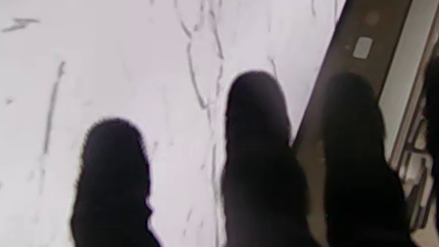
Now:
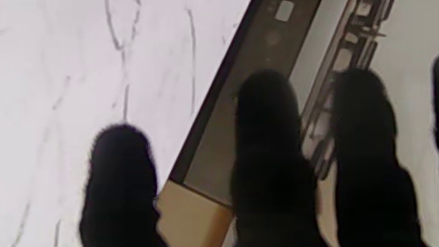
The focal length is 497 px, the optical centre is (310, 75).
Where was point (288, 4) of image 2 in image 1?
[366, 41]
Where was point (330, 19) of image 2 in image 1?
[412, 52]
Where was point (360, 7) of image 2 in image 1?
out of view
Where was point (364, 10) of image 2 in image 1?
out of view
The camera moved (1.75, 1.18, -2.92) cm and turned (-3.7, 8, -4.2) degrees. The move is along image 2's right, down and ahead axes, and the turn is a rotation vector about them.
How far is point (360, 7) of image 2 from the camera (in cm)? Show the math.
Match in image 1: out of view, so can't triangulate
Depth ≈ 64.2 cm
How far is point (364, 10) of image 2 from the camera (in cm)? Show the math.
Match in image 1: out of view, so can't triangulate
Depth ≈ 64.0 cm
